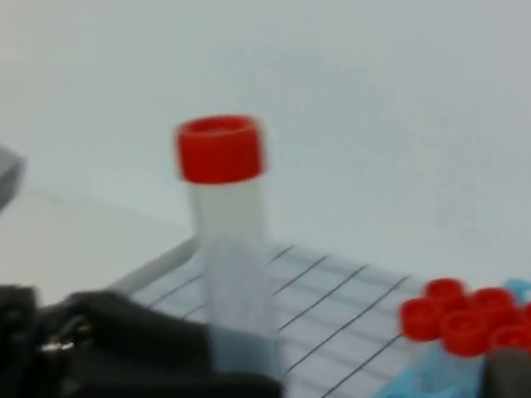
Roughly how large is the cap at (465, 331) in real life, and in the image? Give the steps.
Actual size ≈ 3.0 cm
Edges: (465, 310), (465, 356)
Apparent size = 356 - 310 = 46 px
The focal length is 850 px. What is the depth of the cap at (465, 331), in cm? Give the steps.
Depth = focal length * actual size / apparent size = 850 * 3.0 / 46 = 55.4 cm
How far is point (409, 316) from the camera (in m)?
0.551
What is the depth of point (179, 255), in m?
0.915
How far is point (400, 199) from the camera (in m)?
0.754
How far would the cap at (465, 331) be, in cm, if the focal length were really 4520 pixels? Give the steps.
Depth = focal length * actual size / apparent size = 4520 * 3.0 / 46 = 294.8 cm
